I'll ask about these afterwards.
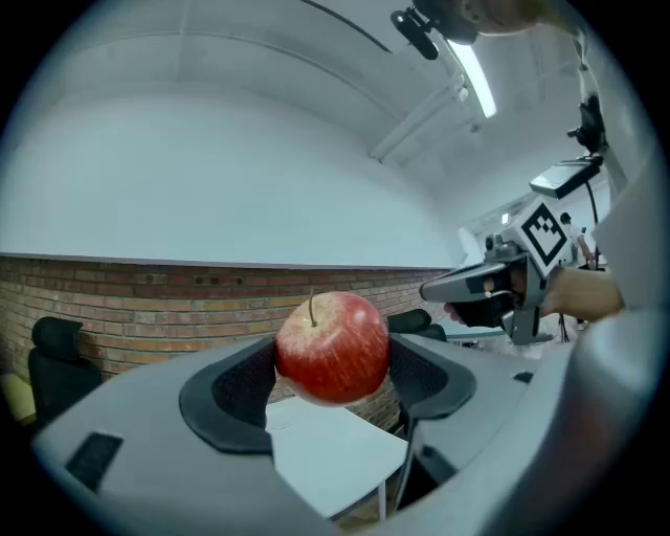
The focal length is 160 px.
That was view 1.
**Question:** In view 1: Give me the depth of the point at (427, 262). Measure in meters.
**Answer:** It's roughly 1.6 meters from the lens.

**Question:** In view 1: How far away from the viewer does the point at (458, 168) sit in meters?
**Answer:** Roughly 2.1 meters from the viewpoint.

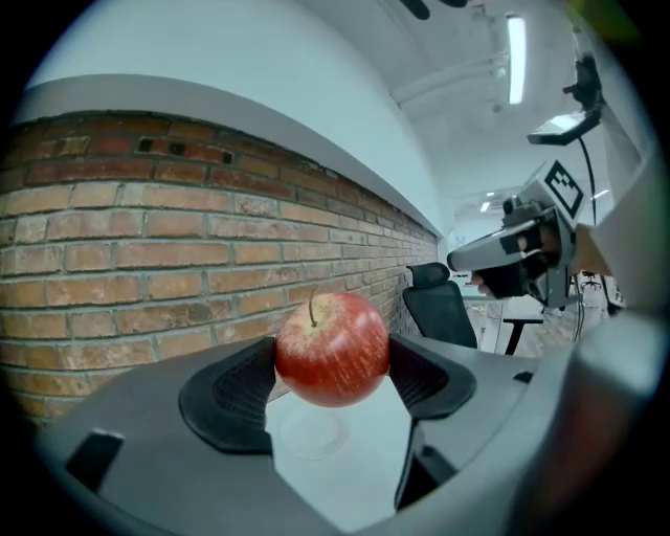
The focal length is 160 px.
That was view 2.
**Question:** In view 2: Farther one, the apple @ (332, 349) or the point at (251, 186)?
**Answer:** That's the point at (251, 186).

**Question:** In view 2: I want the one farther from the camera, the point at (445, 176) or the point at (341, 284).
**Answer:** My answer is the point at (445, 176).

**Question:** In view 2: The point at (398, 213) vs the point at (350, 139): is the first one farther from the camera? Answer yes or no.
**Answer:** yes

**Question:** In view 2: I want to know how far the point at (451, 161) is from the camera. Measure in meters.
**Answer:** Around 2.1 meters.

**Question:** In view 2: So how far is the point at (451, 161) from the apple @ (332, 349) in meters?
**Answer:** It's about 3.5 meters.

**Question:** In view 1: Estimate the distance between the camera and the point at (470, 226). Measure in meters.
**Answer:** Roughly 2.6 meters from the viewpoint.

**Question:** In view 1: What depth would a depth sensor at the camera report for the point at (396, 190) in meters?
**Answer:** It's roughly 1.7 meters from the lens.

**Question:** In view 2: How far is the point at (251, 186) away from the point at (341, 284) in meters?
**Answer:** Close to 0.4 meters.

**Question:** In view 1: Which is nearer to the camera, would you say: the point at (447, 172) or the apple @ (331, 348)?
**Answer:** That's the apple @ (331, 348).

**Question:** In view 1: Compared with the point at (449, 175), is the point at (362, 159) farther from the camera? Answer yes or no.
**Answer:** no

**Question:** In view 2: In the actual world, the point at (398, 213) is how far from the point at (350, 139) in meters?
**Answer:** Approximately 0.7 meters.

